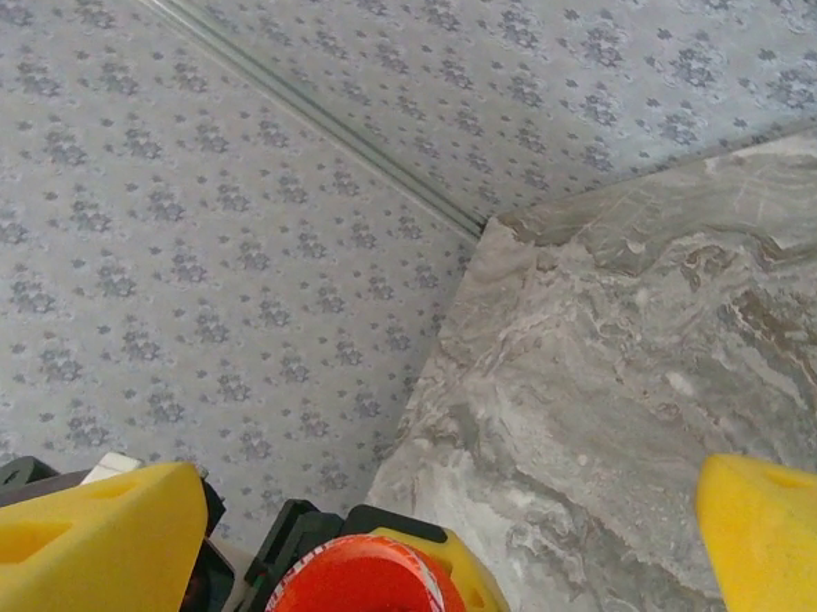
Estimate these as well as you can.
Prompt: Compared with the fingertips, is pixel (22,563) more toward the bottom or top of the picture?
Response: bottom

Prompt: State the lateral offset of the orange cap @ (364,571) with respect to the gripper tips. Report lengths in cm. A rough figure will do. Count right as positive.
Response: -2

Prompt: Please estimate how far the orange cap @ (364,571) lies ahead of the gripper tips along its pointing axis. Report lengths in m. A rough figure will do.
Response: 0.02

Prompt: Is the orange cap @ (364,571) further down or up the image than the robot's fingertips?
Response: down

